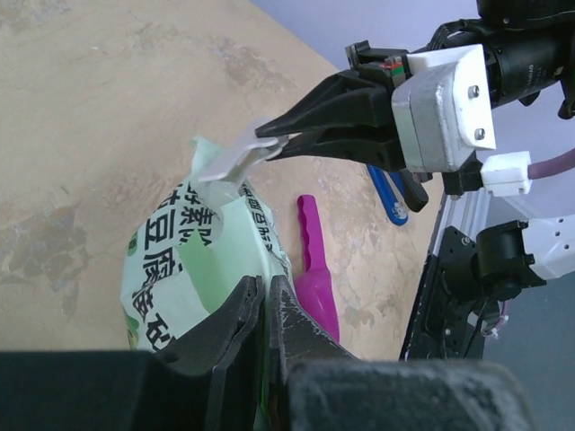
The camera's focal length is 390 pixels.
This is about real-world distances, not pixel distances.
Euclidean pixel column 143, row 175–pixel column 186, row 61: 203 mm
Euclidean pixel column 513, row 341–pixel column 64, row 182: 670 mm
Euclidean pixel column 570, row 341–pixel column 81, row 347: 756 mm
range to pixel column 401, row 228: 608 mm
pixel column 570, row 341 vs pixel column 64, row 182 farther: pixel column 570, row 341
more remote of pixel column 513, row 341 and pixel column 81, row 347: pixel column 513, row 341
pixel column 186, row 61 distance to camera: 557 mm
